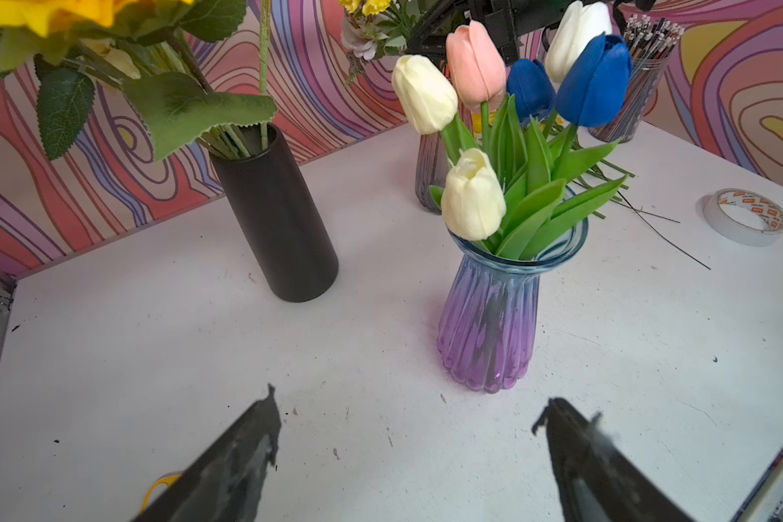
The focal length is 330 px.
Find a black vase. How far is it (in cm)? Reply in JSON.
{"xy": [264, 185], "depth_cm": 33.0}
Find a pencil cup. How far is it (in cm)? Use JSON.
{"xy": [631, 113], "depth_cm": 60.9}
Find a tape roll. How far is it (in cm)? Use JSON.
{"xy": [741, 198], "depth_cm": 50.9}
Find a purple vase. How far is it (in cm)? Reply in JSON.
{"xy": [489, 314], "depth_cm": 28.0}
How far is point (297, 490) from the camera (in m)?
0.319
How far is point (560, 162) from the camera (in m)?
0.209
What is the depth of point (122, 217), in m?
0.567
